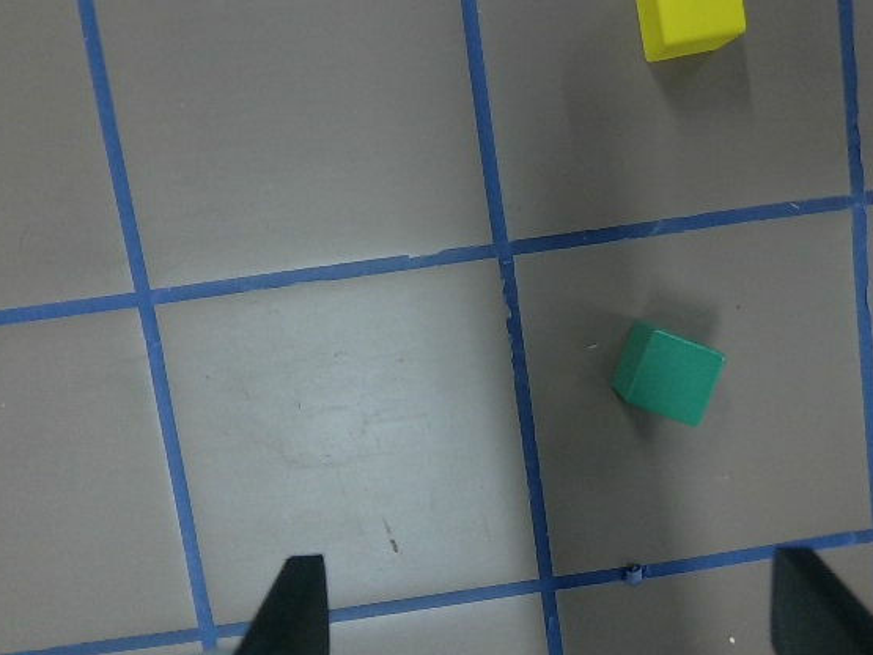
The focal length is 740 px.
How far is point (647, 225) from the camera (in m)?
0.48
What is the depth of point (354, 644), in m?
0.52
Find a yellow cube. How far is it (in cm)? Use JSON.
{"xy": [691, 10], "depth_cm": 42.1}
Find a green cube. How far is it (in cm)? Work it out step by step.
Location: (666, 373)
Opposite edges: (624, 357), (711, 392)
Size in pixels = √((711 - 624)² + (392 - 357)²) = 94 px
Physical size ≈ 5.8 cm
Distance from the camera = focal length · physical size / size in pixels = 740 · 5.8 / 94 = 45.7 cm
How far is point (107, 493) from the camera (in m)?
0.50
